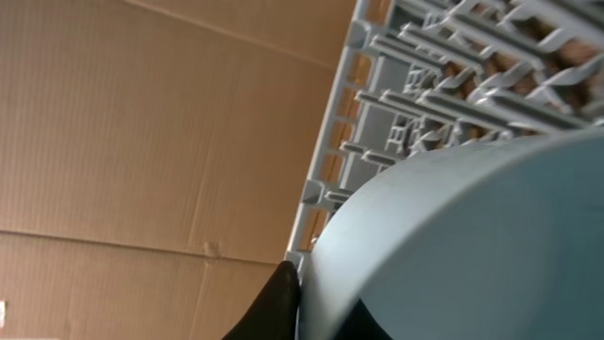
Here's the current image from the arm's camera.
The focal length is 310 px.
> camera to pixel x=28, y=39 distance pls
around 0.412 meters
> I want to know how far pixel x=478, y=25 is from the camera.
around 0.201 meters
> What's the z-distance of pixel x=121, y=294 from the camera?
around 0.539 meters
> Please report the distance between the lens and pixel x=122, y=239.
around 0.514 meters
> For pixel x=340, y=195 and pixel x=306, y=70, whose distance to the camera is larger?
pixel x=306, y=70
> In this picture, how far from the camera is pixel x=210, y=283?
around 0.576 meters
